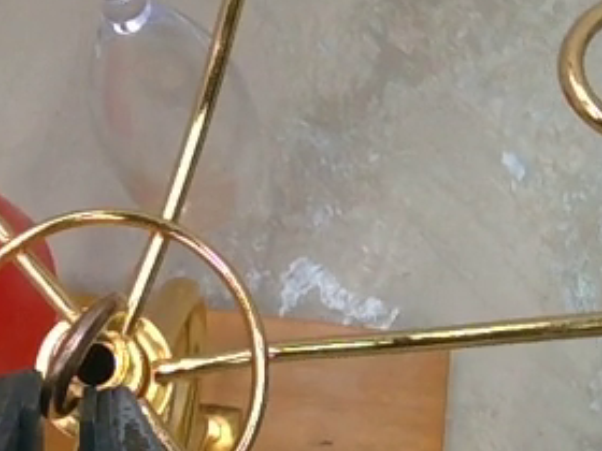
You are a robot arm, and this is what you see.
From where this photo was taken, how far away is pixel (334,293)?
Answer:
approx. 19.1 inches
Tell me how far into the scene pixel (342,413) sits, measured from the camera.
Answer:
approx. 17.7 inches
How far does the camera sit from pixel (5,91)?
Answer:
approx. 20.2 inches
